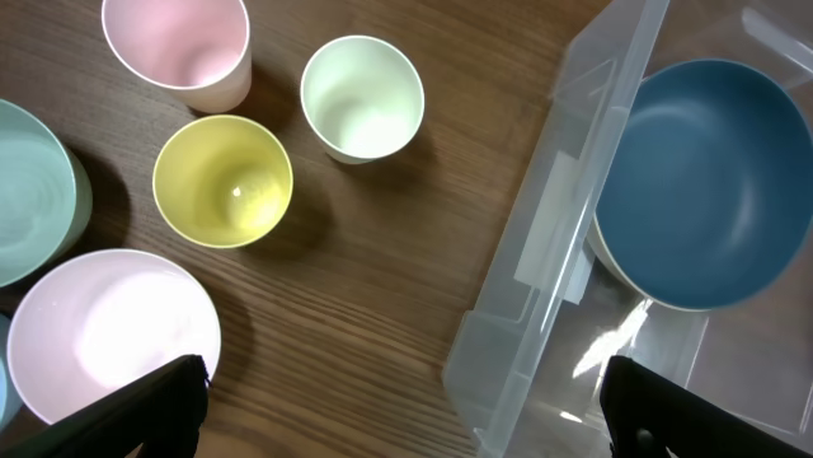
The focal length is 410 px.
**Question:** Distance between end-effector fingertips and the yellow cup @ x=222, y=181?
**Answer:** About 265 mm from the yellow cup @ x=222, y=181.

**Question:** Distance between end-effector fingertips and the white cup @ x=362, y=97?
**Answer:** About 274 mm from the white cup @ x=362, y=97.

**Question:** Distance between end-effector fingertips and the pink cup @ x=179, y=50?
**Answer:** About 316 mm from the pink cup @ x=179, y=50.

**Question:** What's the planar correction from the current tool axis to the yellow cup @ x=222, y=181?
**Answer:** The sideways and vertical offset from the gripper's axis to the yellow cup @ x=222, y=181 is 139 mm to the left and 31 mm down.

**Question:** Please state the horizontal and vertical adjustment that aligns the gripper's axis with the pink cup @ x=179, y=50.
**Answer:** To center the pink cup @ x=179, y=50 on the tool axis, the gripper moves 169 mm to the left and 58 mm up.

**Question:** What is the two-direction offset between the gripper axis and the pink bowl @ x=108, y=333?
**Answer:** In the gripper frame, pointing the fingers straight at the pink bowl @ x=108, y=333 calls for a shift of 214 mm to the left and 124 mm down.

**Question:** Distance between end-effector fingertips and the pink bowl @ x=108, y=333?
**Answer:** About 294 mm from the pink bowl @ x=108, y=333.

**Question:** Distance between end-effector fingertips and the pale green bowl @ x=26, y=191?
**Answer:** About 332 mm from the pale green bowl @ x=26, y=191.

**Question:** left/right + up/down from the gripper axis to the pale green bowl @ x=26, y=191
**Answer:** The alignment correction needed for the pale green bowl @ x=26, y=191 in the tool frame is 266 mm to the left and 29 mm down.

